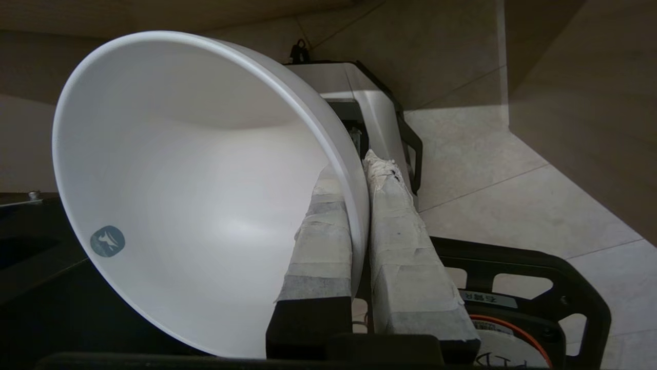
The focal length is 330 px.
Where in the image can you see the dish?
[205, 195]

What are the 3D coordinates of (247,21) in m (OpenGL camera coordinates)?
(-0.268, 0.527, -1.051)

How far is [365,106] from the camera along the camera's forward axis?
0.860 meters

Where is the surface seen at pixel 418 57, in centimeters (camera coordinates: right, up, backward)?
(27.0, 39.8, -101.6)

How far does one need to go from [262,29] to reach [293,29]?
0.109 meters

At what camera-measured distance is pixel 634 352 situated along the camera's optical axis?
1.164m

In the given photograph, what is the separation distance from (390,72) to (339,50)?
180 millimetres

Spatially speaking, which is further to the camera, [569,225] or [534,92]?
[569,225]

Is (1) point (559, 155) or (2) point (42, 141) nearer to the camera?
(1) point (559, 155)

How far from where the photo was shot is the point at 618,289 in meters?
1.097

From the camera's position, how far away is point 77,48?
1040 millimetres

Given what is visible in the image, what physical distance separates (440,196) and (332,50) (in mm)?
611

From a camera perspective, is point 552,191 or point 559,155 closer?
point 559,155

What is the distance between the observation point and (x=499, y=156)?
1050mm

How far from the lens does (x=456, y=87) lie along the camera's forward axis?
101.4cm

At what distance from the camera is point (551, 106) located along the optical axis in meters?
0.599

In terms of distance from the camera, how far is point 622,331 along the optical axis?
3.767 ft

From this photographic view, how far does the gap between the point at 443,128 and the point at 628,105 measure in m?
0.718
